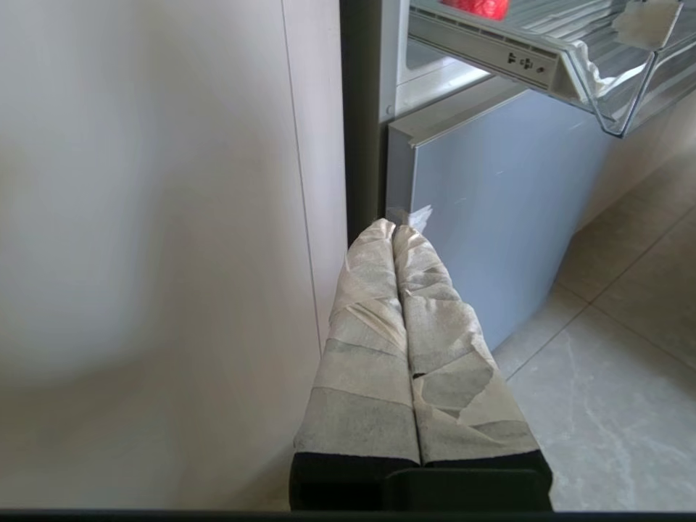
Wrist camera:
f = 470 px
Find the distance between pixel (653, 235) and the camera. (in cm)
153.2 centimeters.
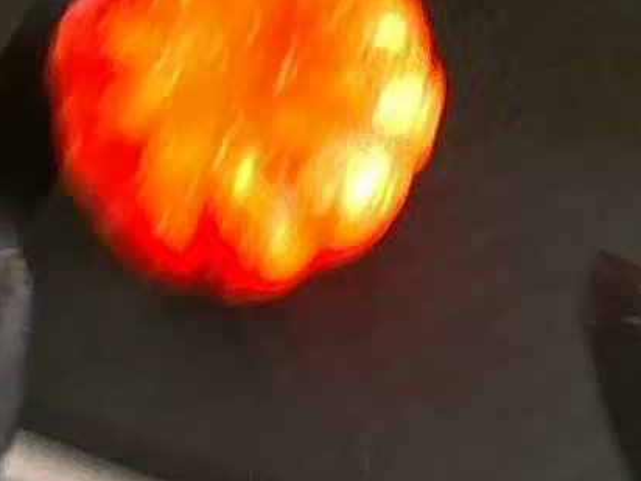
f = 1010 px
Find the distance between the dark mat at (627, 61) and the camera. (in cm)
25.4 centimeters.
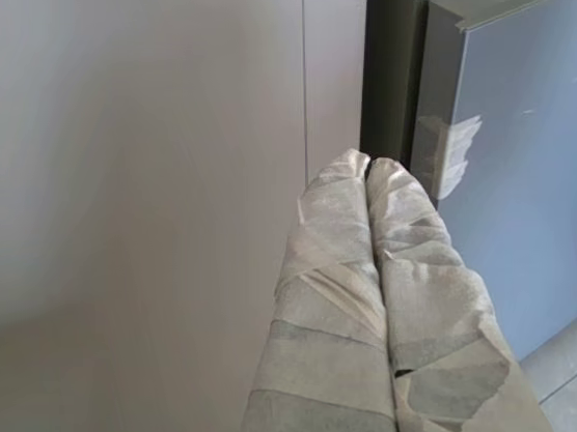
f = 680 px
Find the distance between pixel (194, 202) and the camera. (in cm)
58.6 centimeters.
